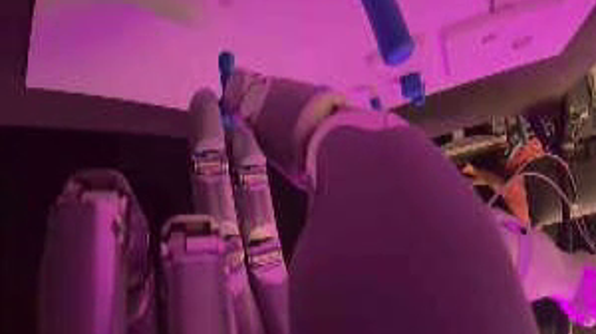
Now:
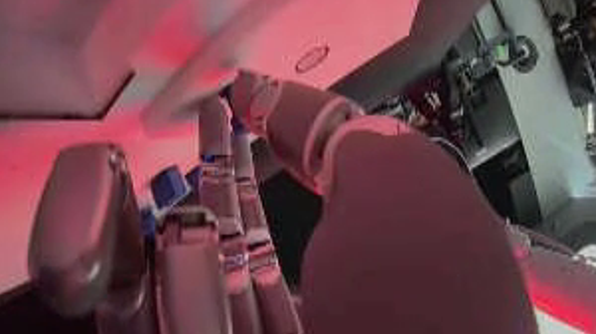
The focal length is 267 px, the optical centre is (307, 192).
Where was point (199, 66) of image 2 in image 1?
[494, 15]
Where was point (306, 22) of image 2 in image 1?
[532, 20]
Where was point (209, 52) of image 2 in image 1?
[502, 11]
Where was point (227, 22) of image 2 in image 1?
[517, 2]
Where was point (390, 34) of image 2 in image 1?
[551, 49]
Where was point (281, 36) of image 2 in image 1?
[522, 21]
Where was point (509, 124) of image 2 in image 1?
out of view
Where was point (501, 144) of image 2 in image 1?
out of view
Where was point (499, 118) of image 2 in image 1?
out of view
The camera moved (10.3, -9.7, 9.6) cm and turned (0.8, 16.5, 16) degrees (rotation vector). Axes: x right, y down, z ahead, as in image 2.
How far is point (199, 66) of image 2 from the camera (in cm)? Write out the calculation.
In image 1: (494, 15)
Lens distortion: too large to triangulate
Depth: about 9.8 cm
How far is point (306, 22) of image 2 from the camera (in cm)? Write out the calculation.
In image 1: (532, 20)
Lens distortion: too large to triangulate
Depth: about 11.7 cm
